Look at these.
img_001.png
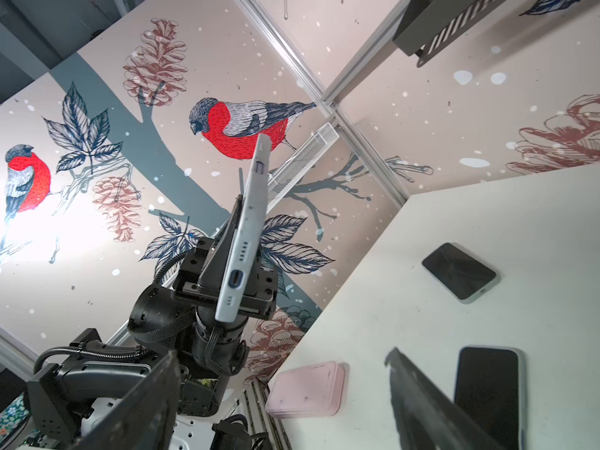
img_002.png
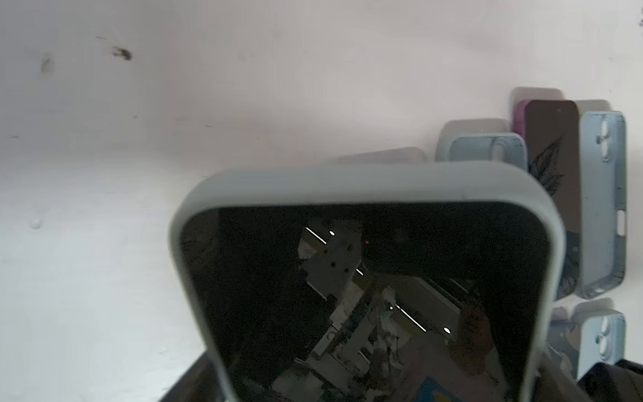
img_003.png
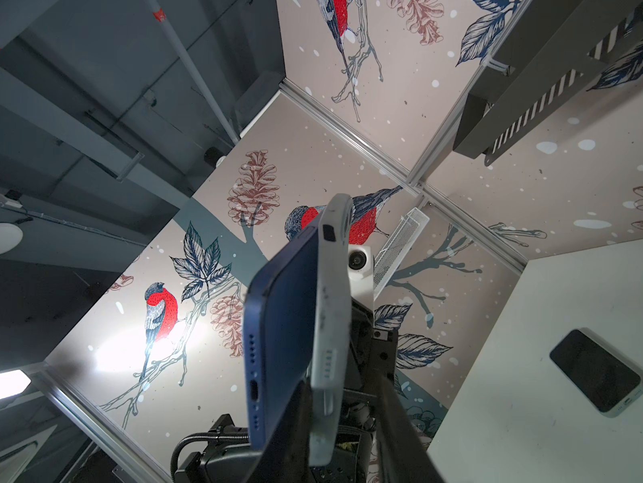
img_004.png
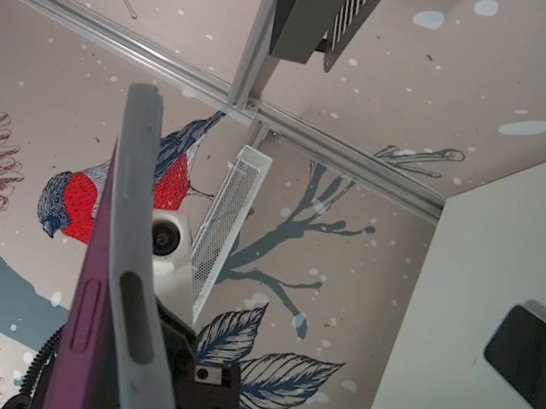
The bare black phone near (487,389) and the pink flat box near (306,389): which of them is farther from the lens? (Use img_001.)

the pink flat box

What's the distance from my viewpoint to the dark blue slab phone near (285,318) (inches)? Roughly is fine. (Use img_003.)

around 4 inches

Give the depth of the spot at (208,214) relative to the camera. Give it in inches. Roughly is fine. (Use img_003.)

around 34 inches

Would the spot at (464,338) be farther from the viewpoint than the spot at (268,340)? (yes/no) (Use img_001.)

no

